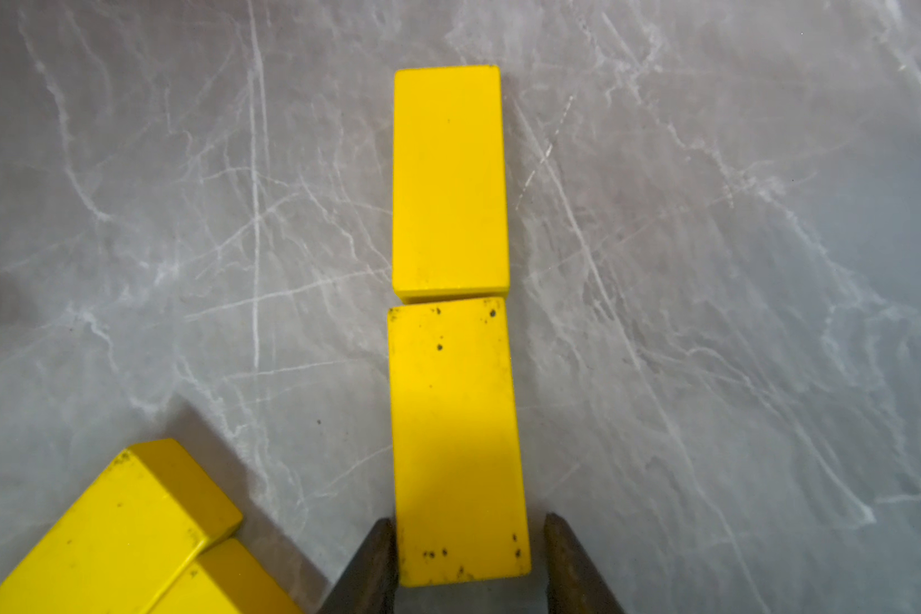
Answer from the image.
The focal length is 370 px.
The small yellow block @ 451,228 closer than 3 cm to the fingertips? Nope
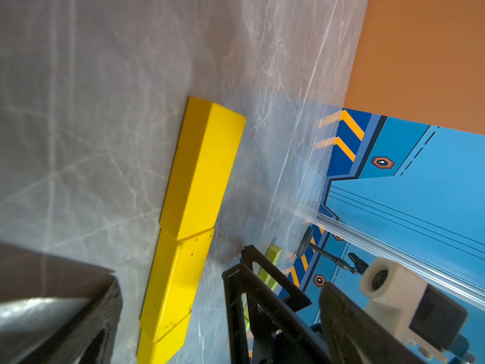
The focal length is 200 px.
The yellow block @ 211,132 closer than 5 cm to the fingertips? Nope
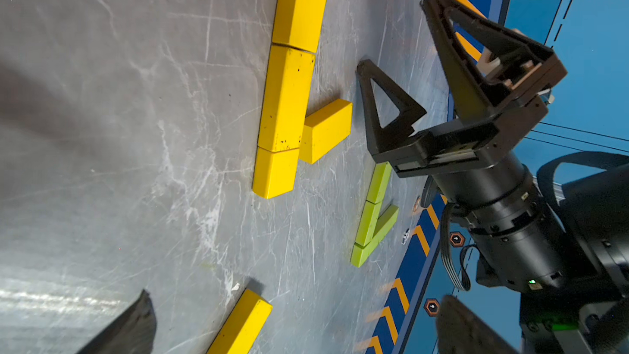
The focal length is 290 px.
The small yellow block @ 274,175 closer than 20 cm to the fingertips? Yep
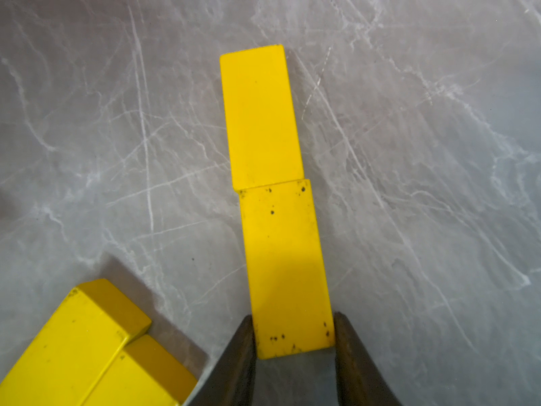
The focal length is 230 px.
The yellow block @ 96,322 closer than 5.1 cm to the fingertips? Nope
